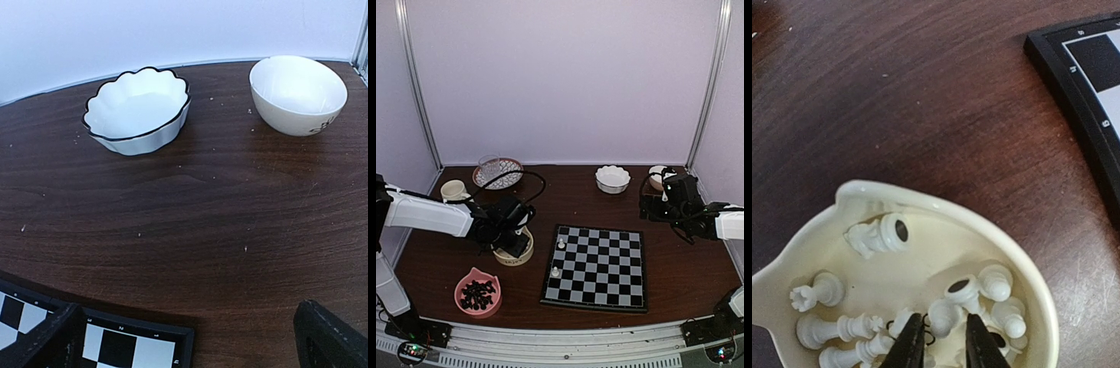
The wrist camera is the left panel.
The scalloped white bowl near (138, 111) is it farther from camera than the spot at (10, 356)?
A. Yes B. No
A
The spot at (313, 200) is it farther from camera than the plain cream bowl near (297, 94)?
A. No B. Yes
A
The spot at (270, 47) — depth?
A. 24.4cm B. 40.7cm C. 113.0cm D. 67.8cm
B
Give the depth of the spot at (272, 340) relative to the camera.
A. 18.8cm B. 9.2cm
A
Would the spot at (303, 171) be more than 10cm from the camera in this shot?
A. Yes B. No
A
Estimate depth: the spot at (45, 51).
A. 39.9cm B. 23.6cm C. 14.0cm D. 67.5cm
A
